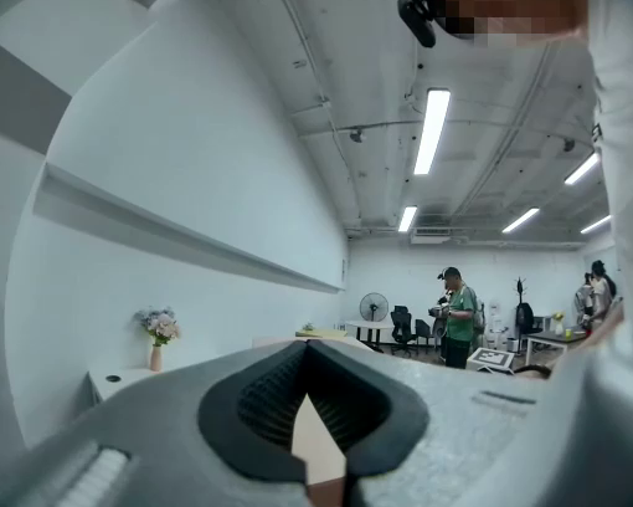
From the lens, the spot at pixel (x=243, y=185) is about 48.3in away.
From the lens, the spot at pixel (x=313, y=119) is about 74.7in away.
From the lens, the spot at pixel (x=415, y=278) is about 184.8in away.
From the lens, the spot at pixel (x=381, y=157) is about 105.2in away.
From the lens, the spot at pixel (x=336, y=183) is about 126.1in away.
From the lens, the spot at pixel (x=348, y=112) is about 75.0in away.
